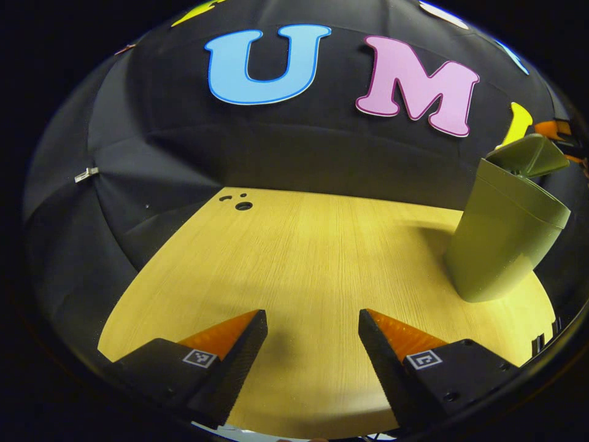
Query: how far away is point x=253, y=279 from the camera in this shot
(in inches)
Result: 14 in.
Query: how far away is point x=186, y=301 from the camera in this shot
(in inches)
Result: 12 in.
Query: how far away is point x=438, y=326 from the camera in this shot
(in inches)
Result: 9 in.
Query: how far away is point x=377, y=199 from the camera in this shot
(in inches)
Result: 25 in.
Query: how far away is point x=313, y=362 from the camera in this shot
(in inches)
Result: 8 in.
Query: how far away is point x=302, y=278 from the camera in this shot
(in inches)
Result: 14 in.
